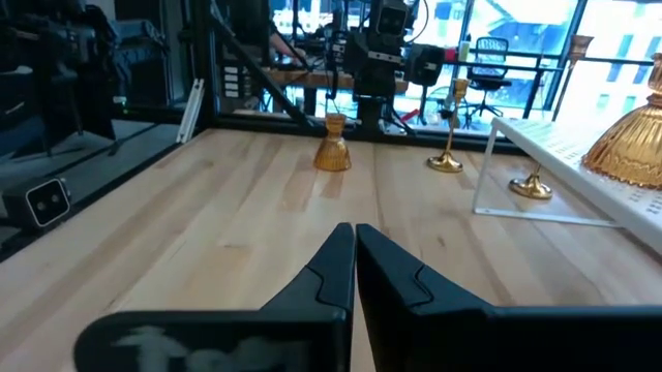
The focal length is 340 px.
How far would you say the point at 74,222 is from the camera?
394 mm

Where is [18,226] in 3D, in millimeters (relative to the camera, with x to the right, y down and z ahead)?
(-340, 45, 363)

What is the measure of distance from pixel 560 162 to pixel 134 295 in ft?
1.28

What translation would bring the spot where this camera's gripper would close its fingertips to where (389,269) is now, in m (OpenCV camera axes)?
(0.003, 0.000, -0.035)

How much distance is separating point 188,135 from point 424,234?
50.7 centimetres

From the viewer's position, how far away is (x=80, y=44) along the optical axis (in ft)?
2.76

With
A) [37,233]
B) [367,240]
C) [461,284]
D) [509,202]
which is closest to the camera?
[367,240]

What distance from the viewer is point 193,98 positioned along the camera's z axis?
695mm

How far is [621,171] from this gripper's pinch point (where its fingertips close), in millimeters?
258

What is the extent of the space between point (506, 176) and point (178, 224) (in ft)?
1.81

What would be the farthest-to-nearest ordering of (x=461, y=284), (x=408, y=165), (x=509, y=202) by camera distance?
(x=408, y=165) > (x=509, y=202) > (x=461, y=284)

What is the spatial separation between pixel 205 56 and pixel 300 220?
45.5 cm

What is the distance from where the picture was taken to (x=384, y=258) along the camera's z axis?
3.13 inches

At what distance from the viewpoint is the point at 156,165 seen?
557 mm

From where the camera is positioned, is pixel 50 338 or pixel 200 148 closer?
pixel 50 338

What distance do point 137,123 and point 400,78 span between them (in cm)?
58.9

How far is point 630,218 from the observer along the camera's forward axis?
209 mm

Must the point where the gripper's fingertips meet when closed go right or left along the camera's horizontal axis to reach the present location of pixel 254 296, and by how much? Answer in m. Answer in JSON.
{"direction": "left", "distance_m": 0.079}

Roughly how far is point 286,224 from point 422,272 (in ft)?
1.18

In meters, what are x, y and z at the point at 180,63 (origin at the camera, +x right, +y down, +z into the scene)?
(-0.382, -0.315, 0.858)

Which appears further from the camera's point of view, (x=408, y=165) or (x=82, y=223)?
(x=408, y=165)

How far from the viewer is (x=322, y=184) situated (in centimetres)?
53.4

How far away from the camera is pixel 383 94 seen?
698 millimetres

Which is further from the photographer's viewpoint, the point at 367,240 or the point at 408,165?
the point at 408,165

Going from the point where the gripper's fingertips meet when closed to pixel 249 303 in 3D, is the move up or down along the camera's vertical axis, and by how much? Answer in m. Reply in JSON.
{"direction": "down", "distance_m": 0.087}

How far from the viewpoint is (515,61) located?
10.801 ft

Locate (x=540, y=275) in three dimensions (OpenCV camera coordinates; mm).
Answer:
(228, 97, 360)
